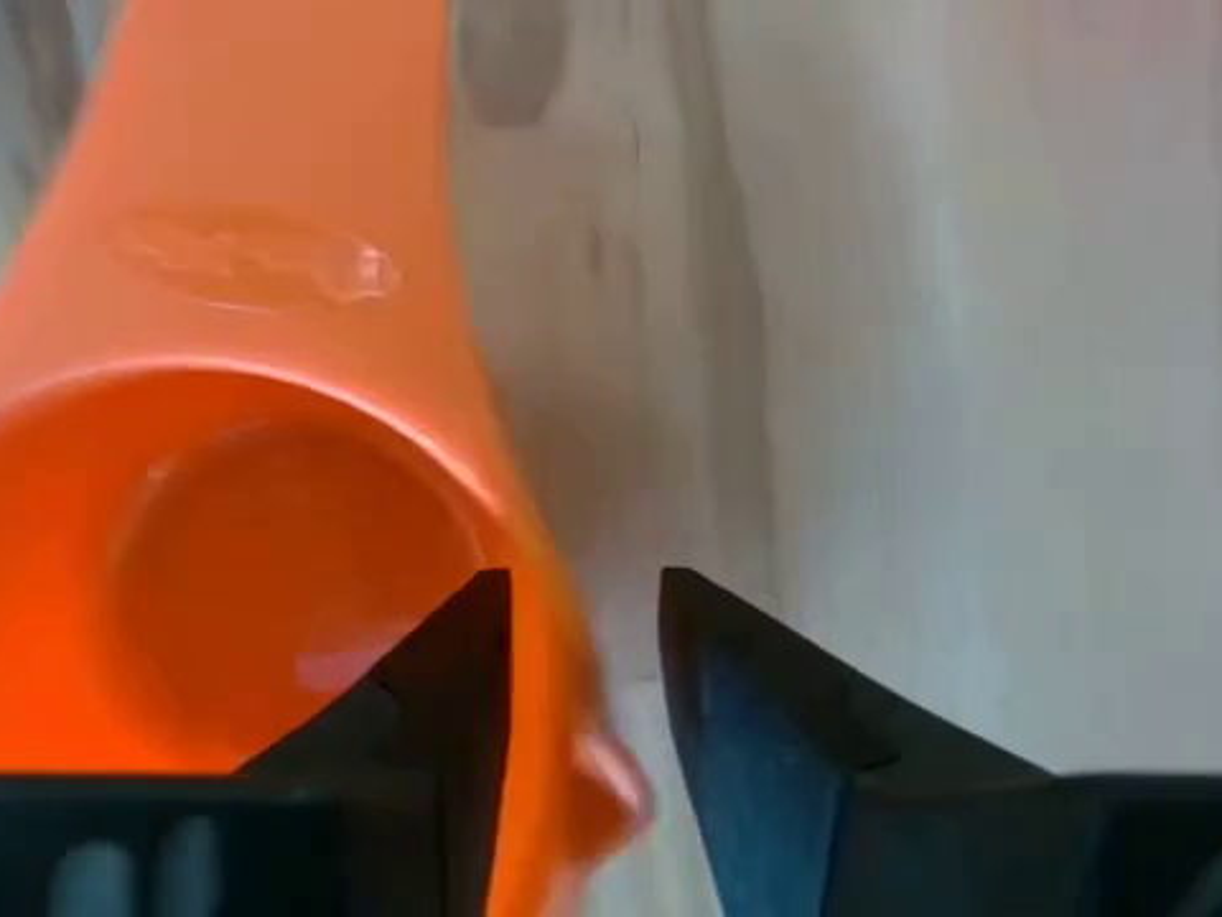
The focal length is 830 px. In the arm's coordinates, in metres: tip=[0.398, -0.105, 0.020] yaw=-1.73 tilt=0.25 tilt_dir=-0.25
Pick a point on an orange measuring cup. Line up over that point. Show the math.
Orange measuring cup: pixel (159, 561)
Where the gripper would land: (576, 561)
Offset right in the image ≈ -0.067 m
Offset up in the image ≈ 0.001 m
Image right, in the arm's axes = (cos(yaw), sin(yaw)) = (cos(-1.73), sin(-1.73)) = (-0.159, -0.987)
Image up, in the arm's axes = (-sin(yaw), cos(yaw)) = (0.987, -0.159)
Move = offset right × image right + offset up × image up = -0.067 × (-0.159, -0.987) + 0.001 × (0.987, -0.159) = (0.012, 0.066) m
Target = tip + move = (0.398, -0.105) + (0.012, 0.066) = (0.410, -0.039) m
Length of the move = √(0.012² + 0.066²) = 0.067 m
Lined up before the move (within 0.02 m)? 0.067 ≥ 0.02, so no
